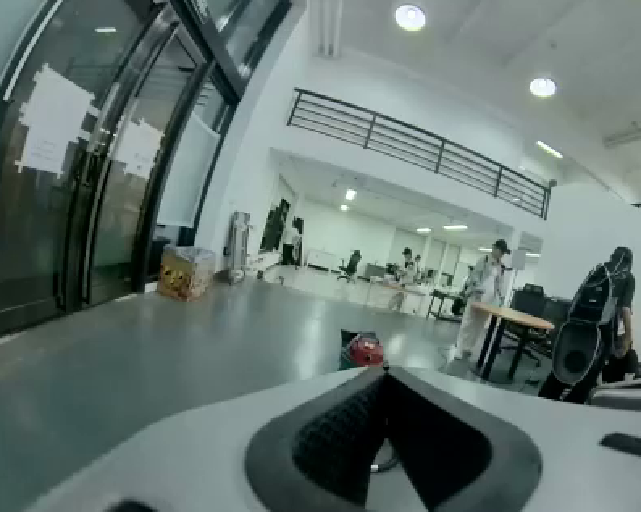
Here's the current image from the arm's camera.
Query: distance camera the surface at (556, 243)
(in centimetres) Roughly is fine. Say it as you would aloud.
Result: Three hundred eighty-five centimetres.
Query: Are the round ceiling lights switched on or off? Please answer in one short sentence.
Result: The round ceiling lights are switched on.
Query: At what distance from the camera does the spot at pixel (367, 351) appear (centimetres)? Roughly is fine. Say it as you would aloud.
Result: One hundred forty-seven centimetres.
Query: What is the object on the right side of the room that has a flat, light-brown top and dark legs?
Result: A table
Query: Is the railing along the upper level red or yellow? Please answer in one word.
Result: Black
